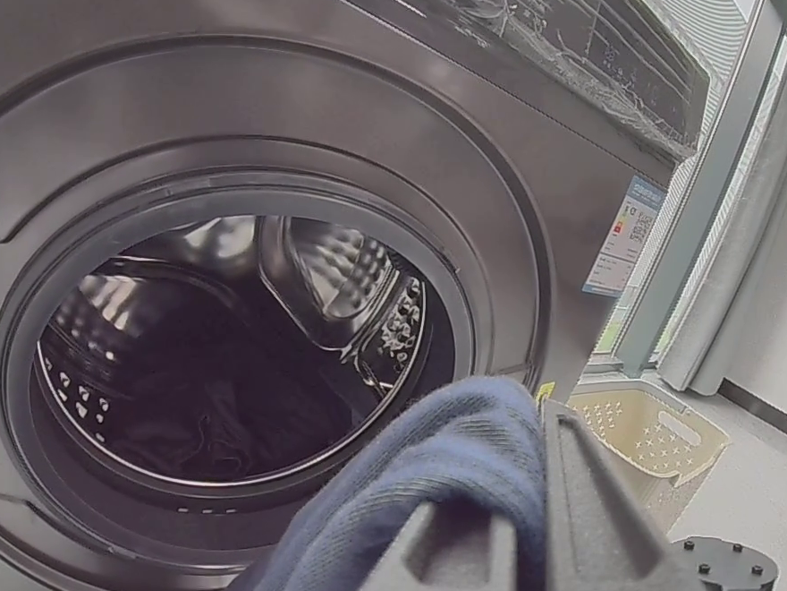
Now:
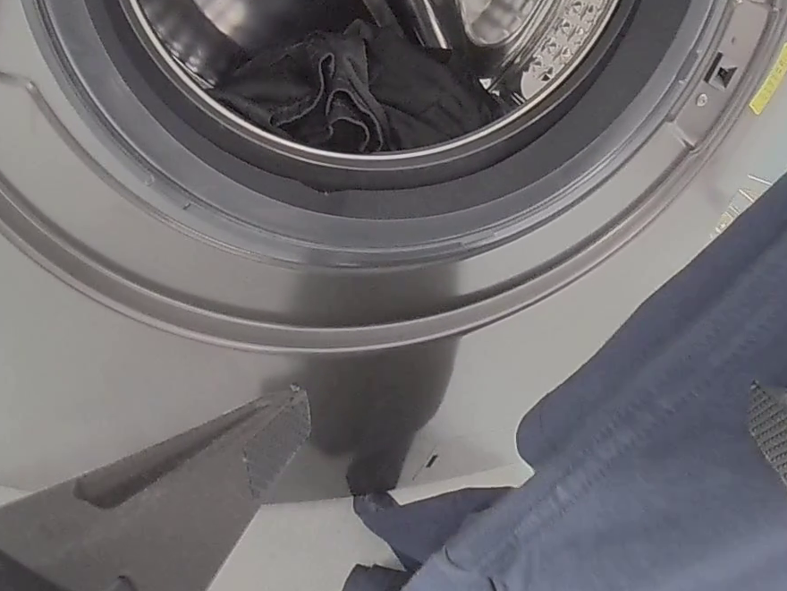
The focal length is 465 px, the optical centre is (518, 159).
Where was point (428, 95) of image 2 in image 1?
[288, 403]
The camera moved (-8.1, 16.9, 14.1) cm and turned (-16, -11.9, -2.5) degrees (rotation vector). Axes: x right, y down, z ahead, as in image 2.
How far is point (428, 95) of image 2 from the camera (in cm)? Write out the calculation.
In image 1: (288, 403)
Lens distortion: too large to triangulate
Estimated depth ≈ 36.7 cm
